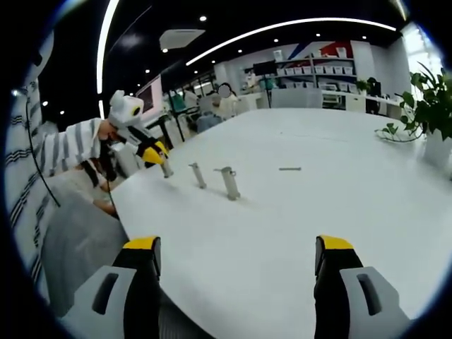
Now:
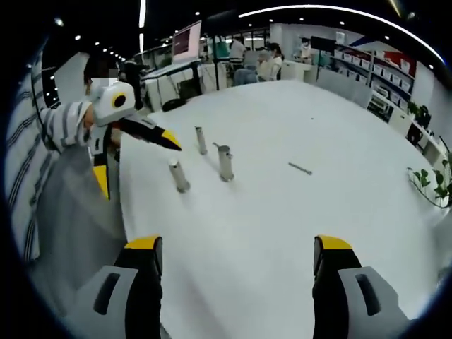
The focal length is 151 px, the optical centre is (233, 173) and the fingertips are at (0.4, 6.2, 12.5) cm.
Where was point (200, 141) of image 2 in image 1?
[198, 176]
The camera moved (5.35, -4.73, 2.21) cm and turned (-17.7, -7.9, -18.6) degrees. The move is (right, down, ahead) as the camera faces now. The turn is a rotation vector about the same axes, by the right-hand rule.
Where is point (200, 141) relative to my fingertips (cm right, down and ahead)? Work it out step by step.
Same point in image 1: (198, 176)
Lens distortion: small
Without the rotation = (198, 176) rotated by (17.7, 7.9, 18.6) degrees = (227, 121)
Parallax in x = 227 - 200 = 27 px
Pixels from centre = 227 - 233 = -6 px
Depth = (focal length × move right - pixels from centre × move ahead) / parallax = (151 × 5.35 - (-6) × 2.21) / 27 = (807.85 - (-13.26)) / 27 = 821.11 / 27 = 30.4 cm
Right of the camera ≈ -6.8 cm
Down from the camera ≈ -6.6 cm
From the fingertips = (right, down, depth) - fingertips = (-6.8, -6.6, 30.4) - (0.4, 6.2, 12.5) = (-7.2, -12.8, 17.9) cm
Is that point where the fingertips would close? no
